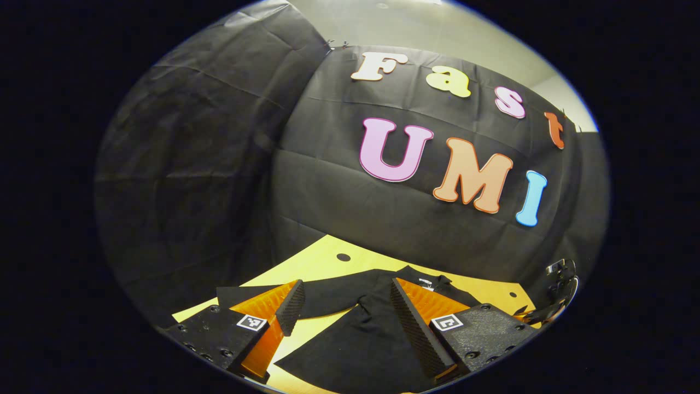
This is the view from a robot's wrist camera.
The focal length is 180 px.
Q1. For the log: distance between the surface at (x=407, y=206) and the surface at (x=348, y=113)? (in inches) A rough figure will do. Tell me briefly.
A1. Looks like 23 inches.

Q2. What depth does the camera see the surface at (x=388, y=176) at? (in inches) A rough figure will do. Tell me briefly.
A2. The surface at (x=388, y=176) sits about 28 inches away.

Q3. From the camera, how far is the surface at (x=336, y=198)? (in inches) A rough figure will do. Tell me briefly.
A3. Around 31 inches.

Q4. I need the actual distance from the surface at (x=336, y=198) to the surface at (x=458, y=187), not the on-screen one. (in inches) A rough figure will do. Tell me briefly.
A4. It comes to 21 inches.

